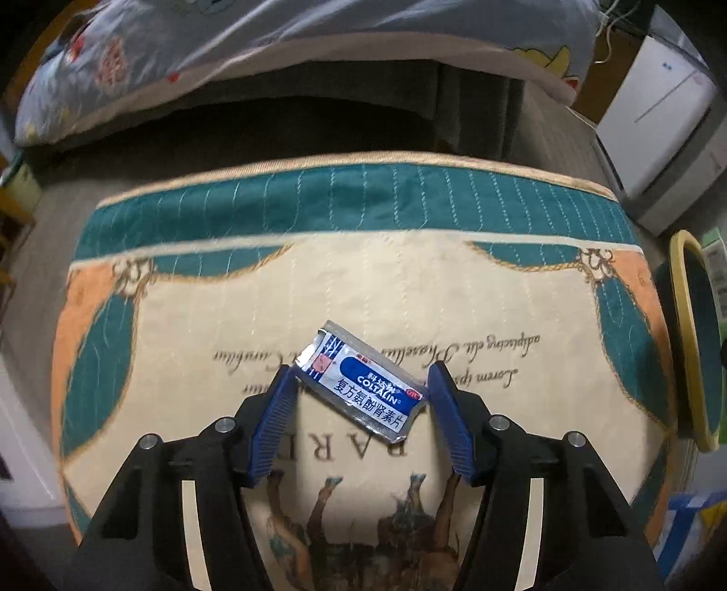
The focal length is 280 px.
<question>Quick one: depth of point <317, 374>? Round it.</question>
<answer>About 5 inches</answer>
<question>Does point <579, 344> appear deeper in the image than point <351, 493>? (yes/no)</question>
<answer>Yes</answer>
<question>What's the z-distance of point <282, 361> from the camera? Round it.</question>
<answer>About 5 inches</answer>
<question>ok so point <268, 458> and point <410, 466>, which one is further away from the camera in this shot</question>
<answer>Point <410, 466></answer>
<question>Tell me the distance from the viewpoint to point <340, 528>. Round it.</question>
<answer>About 4 inches</answer>
